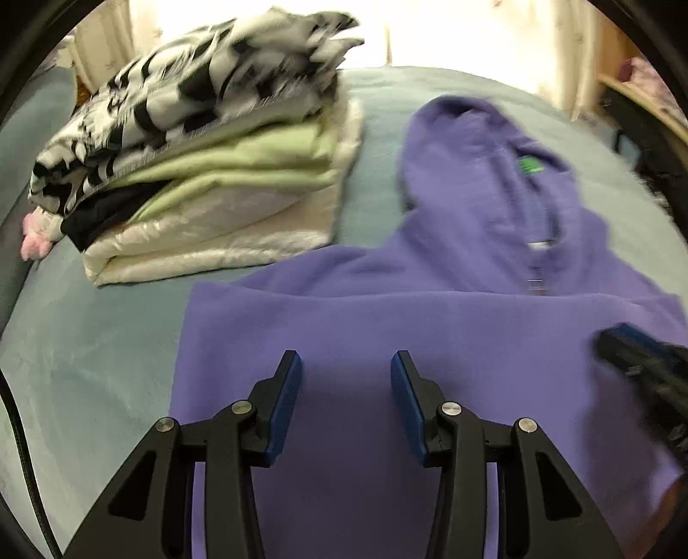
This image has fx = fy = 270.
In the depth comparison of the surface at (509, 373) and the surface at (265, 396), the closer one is the surface at (265, 396).
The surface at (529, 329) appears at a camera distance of 128 millimetres.
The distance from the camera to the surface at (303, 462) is 107 millimetres.
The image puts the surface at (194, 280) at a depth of 196 millimetres.
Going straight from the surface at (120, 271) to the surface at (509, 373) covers 325 millimetres.
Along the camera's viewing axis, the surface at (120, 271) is 194 millimetres out.
